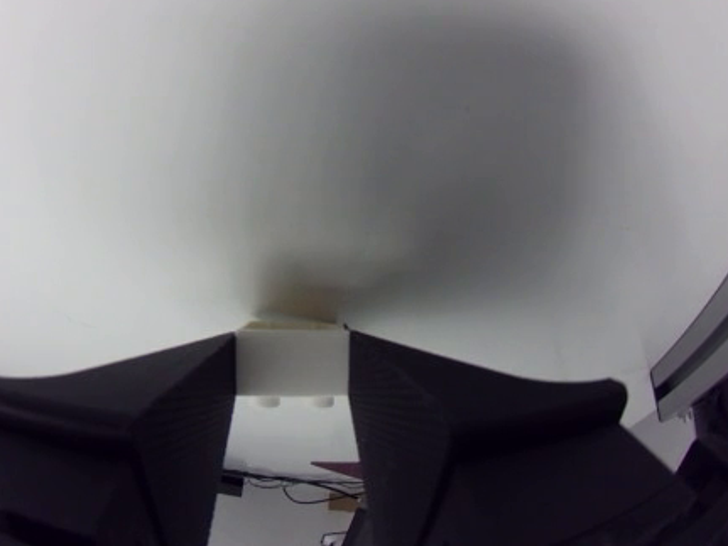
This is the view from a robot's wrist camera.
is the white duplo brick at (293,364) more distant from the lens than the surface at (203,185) yes
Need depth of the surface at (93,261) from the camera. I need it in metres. 0.104 m
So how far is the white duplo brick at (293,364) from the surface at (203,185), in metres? 0.058 m
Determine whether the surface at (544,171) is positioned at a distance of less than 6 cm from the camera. no
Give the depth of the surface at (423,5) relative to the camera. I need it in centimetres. 5.0 cm
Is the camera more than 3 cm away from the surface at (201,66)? yes
